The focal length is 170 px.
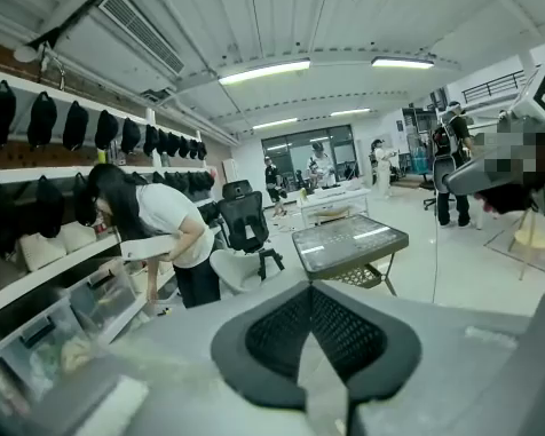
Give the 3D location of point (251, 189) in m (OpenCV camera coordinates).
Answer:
(-0.250, -0.328, 1.999)

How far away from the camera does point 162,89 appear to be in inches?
71.02

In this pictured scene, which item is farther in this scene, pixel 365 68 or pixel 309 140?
pixel 309 140

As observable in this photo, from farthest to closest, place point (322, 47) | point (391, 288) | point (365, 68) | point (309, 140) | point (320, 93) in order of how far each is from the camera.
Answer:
point (309, 140)
point (320, 93)
point (365, 68)
point (322, 47)
point (391, 288)

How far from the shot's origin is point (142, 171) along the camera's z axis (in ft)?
3.962

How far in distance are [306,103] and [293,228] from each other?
295.4 cm

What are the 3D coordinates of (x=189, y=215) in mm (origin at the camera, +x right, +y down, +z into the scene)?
(-389, -4, 797)

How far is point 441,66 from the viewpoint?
1.462 meters

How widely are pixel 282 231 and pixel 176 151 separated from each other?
90.17 inches

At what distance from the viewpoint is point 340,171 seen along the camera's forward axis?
417.8cm

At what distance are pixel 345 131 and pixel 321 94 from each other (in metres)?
1.197

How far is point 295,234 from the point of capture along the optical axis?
1.378 meters

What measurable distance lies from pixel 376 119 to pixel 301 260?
15.697 ft

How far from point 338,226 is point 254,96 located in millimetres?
3195

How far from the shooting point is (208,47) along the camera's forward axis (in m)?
1.486

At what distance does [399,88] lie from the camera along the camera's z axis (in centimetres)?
278.2

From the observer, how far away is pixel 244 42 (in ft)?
4.937

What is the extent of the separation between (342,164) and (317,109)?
1575 mm

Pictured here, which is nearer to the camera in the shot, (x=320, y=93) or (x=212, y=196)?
(x=212, y=196)

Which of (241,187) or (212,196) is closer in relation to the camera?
(241,187)

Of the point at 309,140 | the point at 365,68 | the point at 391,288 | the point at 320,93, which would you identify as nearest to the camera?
the point at 391,288

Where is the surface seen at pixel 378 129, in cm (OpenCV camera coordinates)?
(286.8, -239.5, 377.7)

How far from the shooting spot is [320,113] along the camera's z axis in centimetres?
377.7
